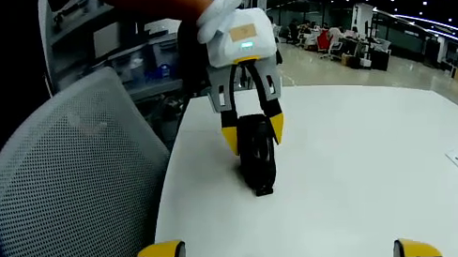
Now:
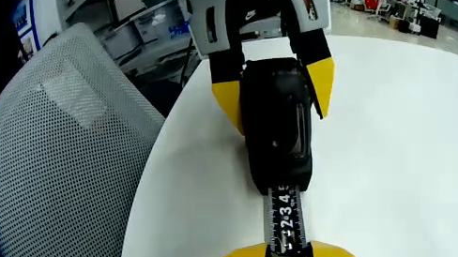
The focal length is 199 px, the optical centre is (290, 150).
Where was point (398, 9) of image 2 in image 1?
[349, 47]
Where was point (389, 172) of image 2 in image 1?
[323, 169]
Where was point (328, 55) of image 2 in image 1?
[281, 112]
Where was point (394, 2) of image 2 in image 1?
[346, 40]
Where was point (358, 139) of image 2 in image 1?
[302, 154]
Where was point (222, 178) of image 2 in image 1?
[223, 180]
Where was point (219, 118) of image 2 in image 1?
[213, 148]
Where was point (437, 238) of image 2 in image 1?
[358, 201]
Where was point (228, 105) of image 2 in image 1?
[231, 139]
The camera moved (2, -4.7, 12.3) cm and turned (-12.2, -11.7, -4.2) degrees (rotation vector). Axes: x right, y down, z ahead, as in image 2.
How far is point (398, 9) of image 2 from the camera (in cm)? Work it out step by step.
In image 1: (349, 47)
Lens distortion: too large to triangulate
Estimated depth ≈ 325.8 cm
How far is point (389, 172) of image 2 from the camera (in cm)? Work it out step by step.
In image 1: (323, 169)
Lens distortion: too large to triangulate
Estimated depth ≈ 16.4 cm
